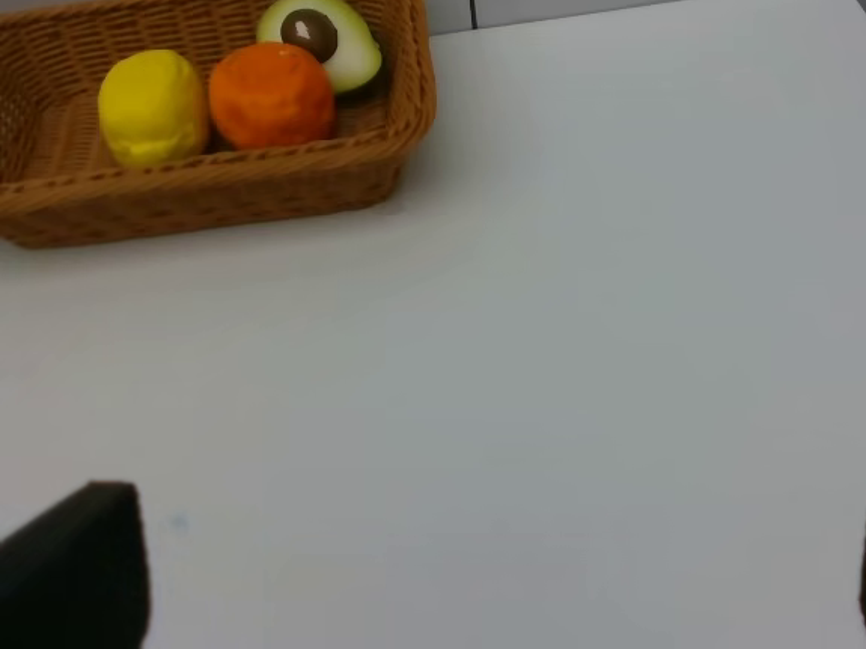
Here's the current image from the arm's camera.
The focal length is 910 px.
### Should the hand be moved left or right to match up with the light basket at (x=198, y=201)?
The light basket at (x=198, y=201)? left.

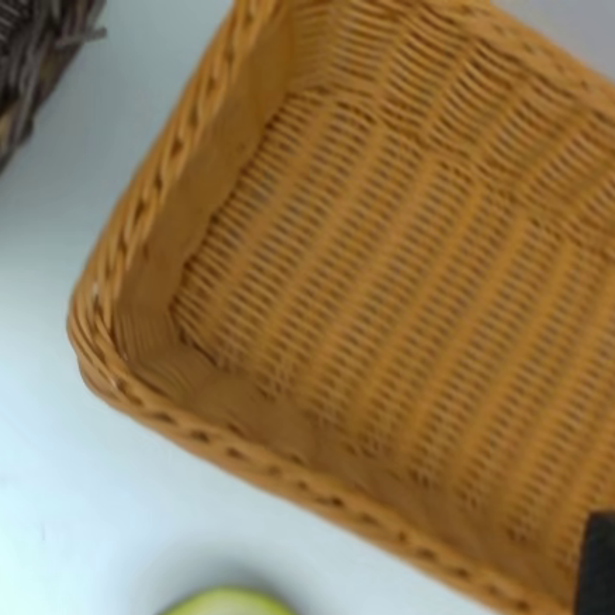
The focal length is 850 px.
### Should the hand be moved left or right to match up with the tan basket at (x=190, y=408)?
The tan basket at (x=190, y=408)? left.

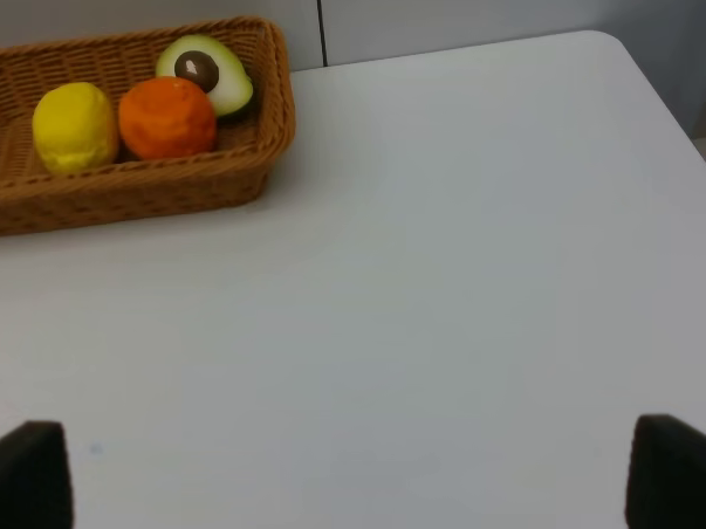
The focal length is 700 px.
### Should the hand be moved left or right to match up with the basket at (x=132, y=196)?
The basket at (x=132, y=196)? left.

